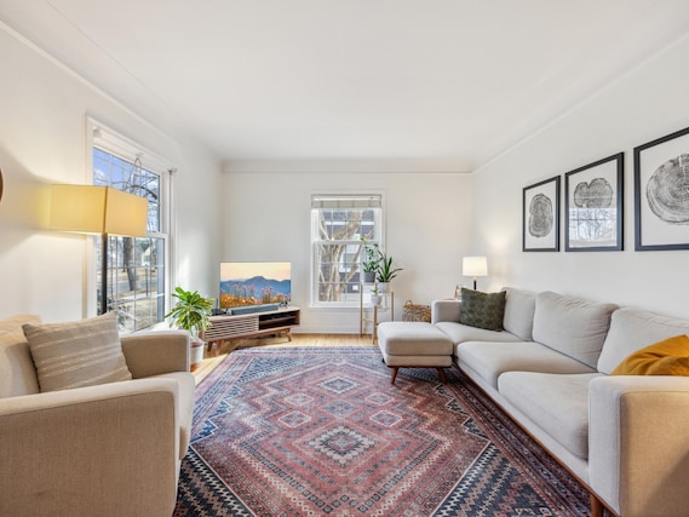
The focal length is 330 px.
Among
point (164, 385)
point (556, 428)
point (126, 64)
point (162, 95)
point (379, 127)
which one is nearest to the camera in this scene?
point (164, 385)

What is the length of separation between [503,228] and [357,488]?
325 cm

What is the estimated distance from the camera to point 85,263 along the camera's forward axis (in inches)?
85.8

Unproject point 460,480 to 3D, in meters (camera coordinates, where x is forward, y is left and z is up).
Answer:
(1.69, -0.60, -1.14)

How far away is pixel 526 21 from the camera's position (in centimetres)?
189

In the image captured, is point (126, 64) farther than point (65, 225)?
Yes

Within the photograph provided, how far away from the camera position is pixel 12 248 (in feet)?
5.55

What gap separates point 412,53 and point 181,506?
2860 millimetres

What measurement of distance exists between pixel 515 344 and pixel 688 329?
42.4 inches

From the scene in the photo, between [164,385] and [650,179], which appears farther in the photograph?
[650,179]

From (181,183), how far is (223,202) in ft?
3.87

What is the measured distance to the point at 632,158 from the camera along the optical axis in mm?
2155

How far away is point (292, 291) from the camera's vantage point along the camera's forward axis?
188 inches

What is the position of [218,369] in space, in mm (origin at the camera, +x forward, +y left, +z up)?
(3261, 1268, -1120)

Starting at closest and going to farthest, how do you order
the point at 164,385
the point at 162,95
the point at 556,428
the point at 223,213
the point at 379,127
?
the point at 164,385, the point at 556,428, the point at 162,95, the point at 379,127, the point at 223,213

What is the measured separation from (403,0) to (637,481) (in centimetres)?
236

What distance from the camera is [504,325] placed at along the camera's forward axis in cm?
318

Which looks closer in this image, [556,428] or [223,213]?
[556,428]

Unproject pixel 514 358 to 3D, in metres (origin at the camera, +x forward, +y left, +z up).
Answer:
(2.24, -1.15, -0.68)

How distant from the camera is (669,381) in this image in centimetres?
129

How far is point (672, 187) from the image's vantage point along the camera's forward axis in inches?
74.6

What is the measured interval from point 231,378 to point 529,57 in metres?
3.48

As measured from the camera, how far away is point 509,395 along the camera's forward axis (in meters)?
1.97
